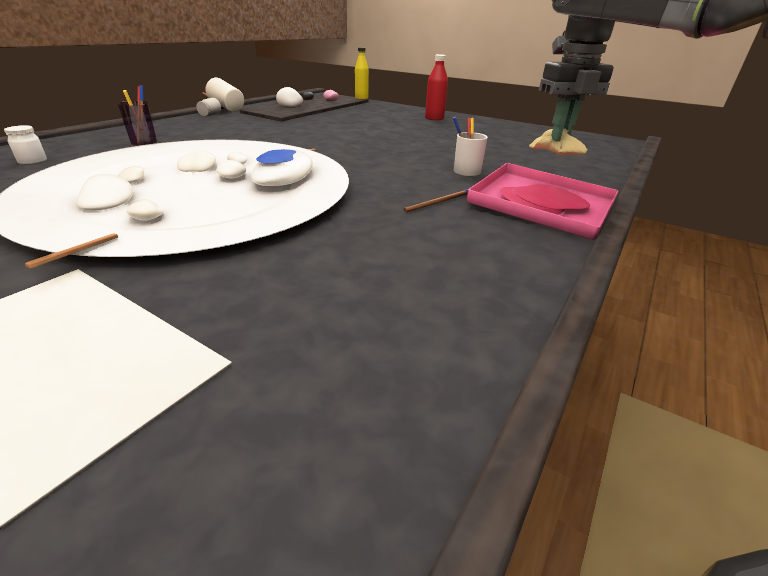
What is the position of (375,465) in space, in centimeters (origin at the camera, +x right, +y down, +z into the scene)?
(-0.8, 15.7, 36.4)

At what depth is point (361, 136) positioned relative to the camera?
134.7cm

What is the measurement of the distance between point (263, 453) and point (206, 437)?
5.9 centimetres

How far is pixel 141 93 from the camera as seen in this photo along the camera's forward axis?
113.9 centimetres

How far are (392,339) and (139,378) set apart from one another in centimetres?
28.1

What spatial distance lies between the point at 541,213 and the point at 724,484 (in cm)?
102.8

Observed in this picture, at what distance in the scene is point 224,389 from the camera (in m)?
0.431

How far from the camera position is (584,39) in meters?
0.682

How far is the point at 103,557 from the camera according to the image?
11.65 inches

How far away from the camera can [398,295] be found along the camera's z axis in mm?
586

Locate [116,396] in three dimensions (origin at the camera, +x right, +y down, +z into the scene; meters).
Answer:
(-0.269, 0.109, 0.413)

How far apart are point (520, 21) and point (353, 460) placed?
7.423 ft

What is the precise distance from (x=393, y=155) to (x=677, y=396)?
4.196ft

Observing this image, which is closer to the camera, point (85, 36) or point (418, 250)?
point (418, 250)

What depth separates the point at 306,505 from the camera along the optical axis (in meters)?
0.332

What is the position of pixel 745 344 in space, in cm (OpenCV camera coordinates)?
(148.2, 23.2, 168.1)

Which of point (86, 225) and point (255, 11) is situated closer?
point (86, 225)

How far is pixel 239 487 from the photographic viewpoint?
1.124 ft

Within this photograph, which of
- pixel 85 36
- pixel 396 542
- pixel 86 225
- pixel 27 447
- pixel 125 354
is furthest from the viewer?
pixel 85 36

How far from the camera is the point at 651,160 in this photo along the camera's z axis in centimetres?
116.7

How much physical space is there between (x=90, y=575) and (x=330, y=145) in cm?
114.7

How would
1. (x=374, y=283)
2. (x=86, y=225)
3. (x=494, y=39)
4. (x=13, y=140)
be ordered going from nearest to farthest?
(x=374, y=283)
(x=86, y=225)
(x=13, y=140)
(x=494, y=39)

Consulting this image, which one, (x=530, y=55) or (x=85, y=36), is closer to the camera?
(x=85, y=36)
